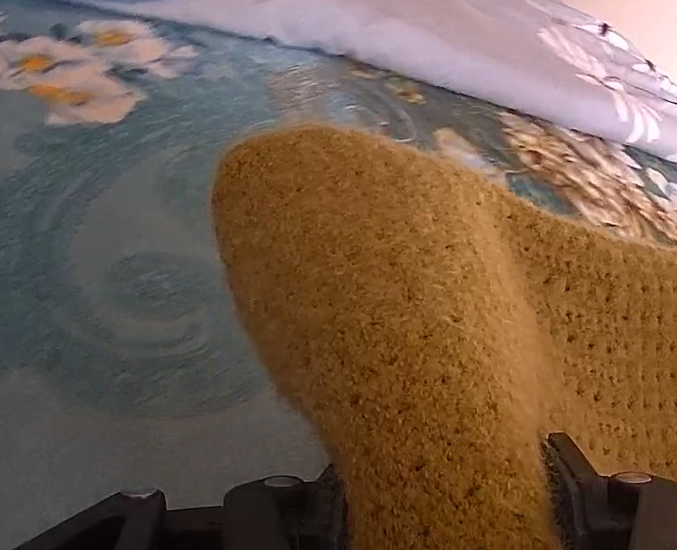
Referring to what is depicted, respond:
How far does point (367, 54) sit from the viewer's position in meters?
0.608

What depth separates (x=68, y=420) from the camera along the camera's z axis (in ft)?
0.745

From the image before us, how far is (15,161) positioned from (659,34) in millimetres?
2621

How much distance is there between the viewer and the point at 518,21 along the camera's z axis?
89.5cm

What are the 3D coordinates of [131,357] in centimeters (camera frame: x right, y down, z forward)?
(-8.7, 3.3, 26.3)

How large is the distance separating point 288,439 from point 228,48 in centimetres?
34.9

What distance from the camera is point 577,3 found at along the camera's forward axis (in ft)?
8.727

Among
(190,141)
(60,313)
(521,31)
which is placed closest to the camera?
(60,313)

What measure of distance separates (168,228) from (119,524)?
251 millimetres

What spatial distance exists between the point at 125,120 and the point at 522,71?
0.506 m

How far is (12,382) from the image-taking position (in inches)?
8.92

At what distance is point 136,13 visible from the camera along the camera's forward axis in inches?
18.71

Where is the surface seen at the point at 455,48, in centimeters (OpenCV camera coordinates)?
(11.5, -23.8, 65.0)

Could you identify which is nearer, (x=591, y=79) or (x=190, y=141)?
(x=190, y=141)

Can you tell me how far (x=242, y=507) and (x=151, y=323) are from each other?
0.645 ft

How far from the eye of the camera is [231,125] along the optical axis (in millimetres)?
428

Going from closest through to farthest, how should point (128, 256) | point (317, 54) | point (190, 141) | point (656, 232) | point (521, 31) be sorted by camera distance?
point (128, 256), point (190, 141), point (317, 54), point (656, 232), point (521, 31)

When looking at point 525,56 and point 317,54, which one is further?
point 525,56

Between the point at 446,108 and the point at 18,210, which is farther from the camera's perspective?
the point at 446,108

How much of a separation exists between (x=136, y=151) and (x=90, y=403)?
0.566 feet

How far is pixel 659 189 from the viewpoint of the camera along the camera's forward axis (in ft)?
2.823

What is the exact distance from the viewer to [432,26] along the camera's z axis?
64.5 centimetres

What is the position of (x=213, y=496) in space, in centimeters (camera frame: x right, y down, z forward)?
(-4.9, 8.2, 23.4)
